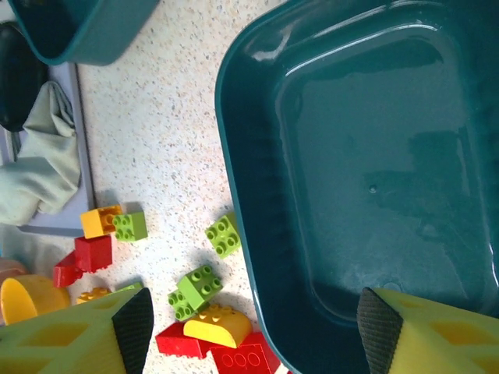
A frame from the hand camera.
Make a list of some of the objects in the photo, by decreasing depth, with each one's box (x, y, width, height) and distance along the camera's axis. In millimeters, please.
- yellow cup: [0, 274, 70, 51]; 471 mm
- gray plastic tray: [0, 63, 95, 175]; 441 mm
- black computer mouse: [0, 22, 48, 110]; 422 mm
- gray cloth: [0, 82, 80, 143]; 401 mm
- red toy brick: [53, 251, 30, 37]; 390 mm
- red toy brick: [75, 235, 37, 38]; 376 mm
- yellow toy brick: [80, 205, 42, 34]; 353 mm
- green toy brick: [113, 212, 34, 30]; 344 mm
- green toy brick: [168, 290, 28, 31]; 321 mm
- red toy brick: [156, 323, 63, 35]; 316 mm
- green toy brick: [177, 266, 45, 44]; 295 mm
- yellow toy brick: [184, 304, 68, 44]; 282 mm
- green toy brick: [205, 212, 36, 47]; 281 mm
- teal plastic bin: [9, 0, 150, 65]; 280 mm
- red toy brick: [211, 333, 70, 41]; 278 mm
- teal plastic bin: [215, 0, 284, 374]; 226 mm

